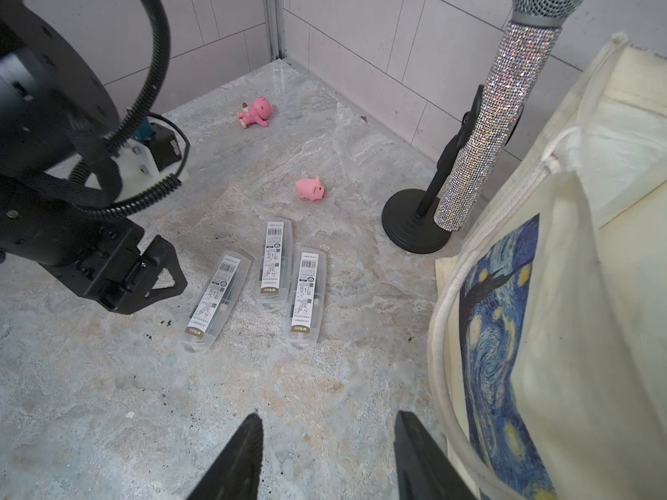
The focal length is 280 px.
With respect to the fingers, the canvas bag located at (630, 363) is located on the right.
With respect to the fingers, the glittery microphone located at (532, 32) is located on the right.
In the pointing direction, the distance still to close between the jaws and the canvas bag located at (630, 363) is 16 mm.
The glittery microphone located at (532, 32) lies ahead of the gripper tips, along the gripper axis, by 202 mm.
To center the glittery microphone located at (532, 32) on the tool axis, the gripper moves 151 mm to the right and 140 mm up.
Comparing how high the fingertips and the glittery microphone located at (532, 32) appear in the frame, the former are lower.
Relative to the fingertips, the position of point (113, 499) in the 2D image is lower.
